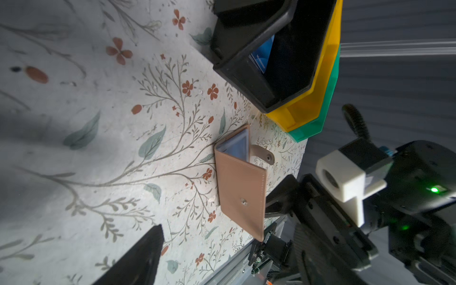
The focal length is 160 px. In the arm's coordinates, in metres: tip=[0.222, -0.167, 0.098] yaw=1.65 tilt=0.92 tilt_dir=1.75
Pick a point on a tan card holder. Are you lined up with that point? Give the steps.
Tan card holder: pixel (240, 187)
Where the gripper would land if lowered straight down: (148, 180)
Error right in the image ~ 0.086 m
Error up in the image ~ -0.039 m
Image right, in the arm's axes = (cos(yaw), sin(yaw)) = (cos(1.65), sin(1.65)) = (-0.079, 0.997)
Image up, in the arm's axes = (-sin(yaw), cos(yaw)) = (-0.997, -0.079)
Move = error right * image right + error up * image up = 0.086 * (-0.079, 0.997) + (-0.039) * (-0.997, -0.079) = (0.032, 0.089) m
Goal = tip + move = (0.222, -0.167) + (0.032, 0.089) = (0.254, -0.078) m
Distance to move = sqrt(0.032**2 + 0.089**2) = 0.095 m
Lined up (within 0.02 m)? 0.095 >= 0.02, so no
